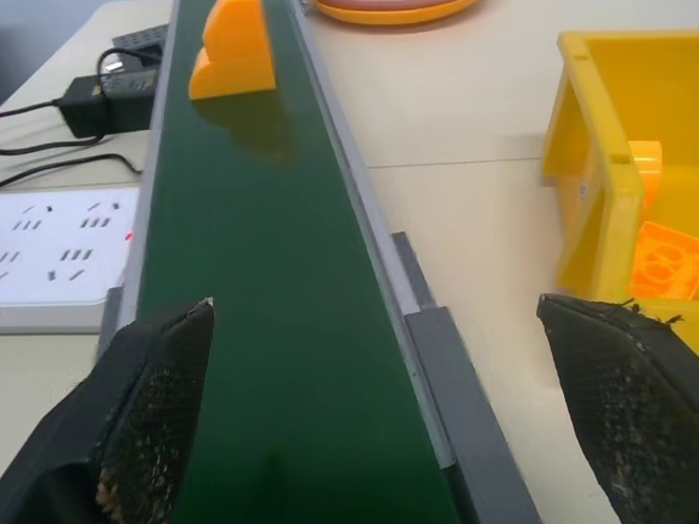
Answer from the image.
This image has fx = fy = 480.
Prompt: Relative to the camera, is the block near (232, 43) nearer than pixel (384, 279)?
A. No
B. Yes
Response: A.

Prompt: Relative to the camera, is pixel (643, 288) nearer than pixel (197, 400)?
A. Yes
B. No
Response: B.

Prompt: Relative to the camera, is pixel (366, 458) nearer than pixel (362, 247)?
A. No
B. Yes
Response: B.

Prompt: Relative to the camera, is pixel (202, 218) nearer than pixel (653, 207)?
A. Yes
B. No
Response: A.

